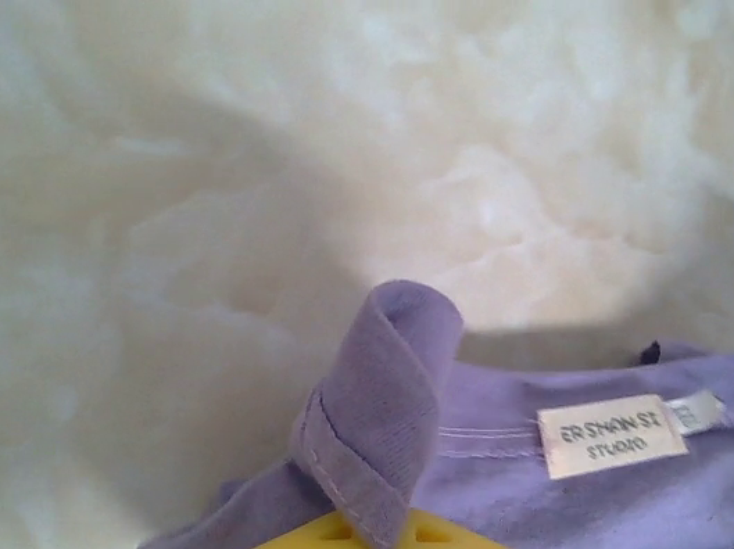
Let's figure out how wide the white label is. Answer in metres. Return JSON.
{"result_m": 0.016}
